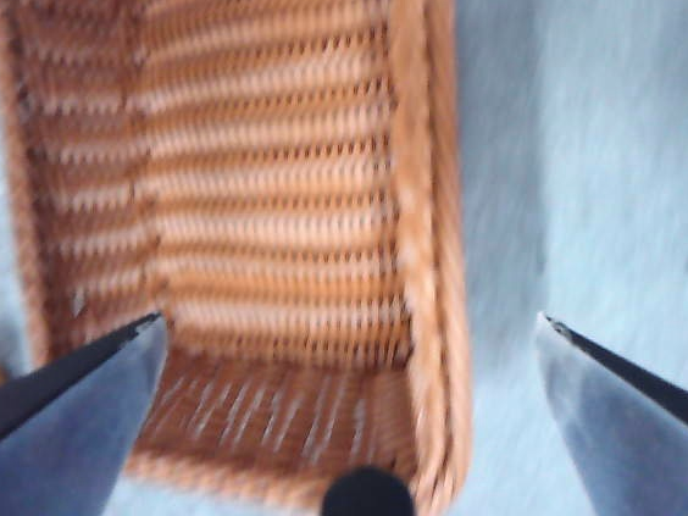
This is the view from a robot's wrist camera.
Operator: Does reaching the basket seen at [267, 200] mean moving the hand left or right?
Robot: left
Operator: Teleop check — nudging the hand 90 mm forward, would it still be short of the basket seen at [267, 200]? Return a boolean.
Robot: True
